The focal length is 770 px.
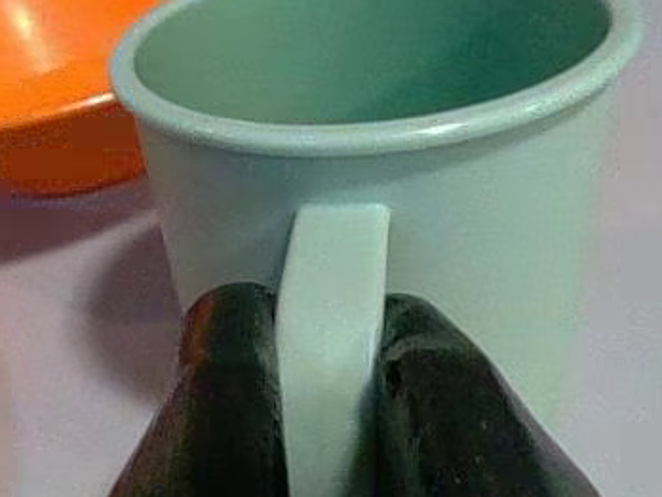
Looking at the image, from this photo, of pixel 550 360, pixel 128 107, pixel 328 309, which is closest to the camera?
pixel 328 309

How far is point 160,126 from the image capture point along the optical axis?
105 millimetres

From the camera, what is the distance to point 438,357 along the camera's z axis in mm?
75

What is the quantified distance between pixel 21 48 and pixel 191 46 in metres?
0.167

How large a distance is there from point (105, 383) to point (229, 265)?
70mm

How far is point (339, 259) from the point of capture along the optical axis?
0.090 meters

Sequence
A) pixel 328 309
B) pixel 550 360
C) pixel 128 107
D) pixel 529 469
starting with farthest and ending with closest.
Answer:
pixel 550 360 → pixel 128 107 → pixel 328 309 → pixel 529 469

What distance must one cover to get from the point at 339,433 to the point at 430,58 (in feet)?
0.352

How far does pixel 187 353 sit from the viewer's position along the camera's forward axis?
0.078 metres

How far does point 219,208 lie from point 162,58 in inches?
1.95

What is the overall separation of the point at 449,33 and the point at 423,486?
0.117 meters

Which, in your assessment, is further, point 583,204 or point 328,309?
point 583,204

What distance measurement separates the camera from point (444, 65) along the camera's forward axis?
16.6cm

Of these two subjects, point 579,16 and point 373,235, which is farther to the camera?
point 579,16

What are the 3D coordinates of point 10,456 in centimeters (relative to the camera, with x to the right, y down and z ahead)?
(-6.8, 4.4, 15.7)

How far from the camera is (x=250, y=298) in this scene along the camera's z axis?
0.089 meters

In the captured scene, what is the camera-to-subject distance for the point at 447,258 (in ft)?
0.359

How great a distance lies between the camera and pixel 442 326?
3.27 inches

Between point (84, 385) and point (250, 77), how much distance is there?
0.257 feet

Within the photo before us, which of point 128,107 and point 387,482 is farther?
point 128,107

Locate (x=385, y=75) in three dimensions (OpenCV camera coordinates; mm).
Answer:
(12, -38, 172)

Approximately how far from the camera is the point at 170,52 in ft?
0.482

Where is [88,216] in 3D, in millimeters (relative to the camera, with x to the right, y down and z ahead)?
(-71, -9, 220)
